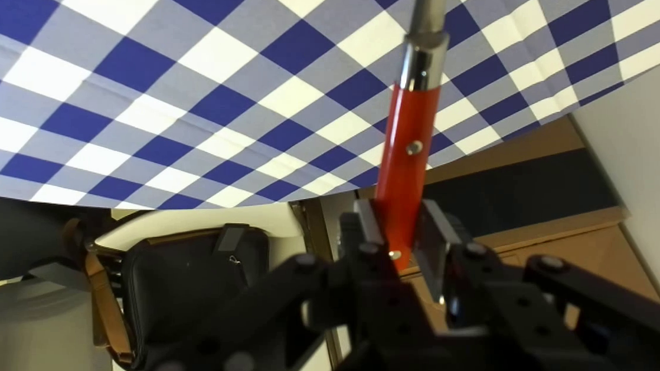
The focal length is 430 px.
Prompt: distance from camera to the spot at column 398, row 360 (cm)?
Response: I'd estimate 8.0 cm.

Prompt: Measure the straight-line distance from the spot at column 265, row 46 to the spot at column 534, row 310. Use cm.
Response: 27.5 cm

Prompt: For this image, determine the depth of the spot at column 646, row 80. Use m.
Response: The depth is 0.815 m.

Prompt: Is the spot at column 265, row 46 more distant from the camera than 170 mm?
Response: Yes

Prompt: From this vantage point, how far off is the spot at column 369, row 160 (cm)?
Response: About 51.8 cm.

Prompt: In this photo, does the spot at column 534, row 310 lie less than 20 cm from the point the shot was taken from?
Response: Yes

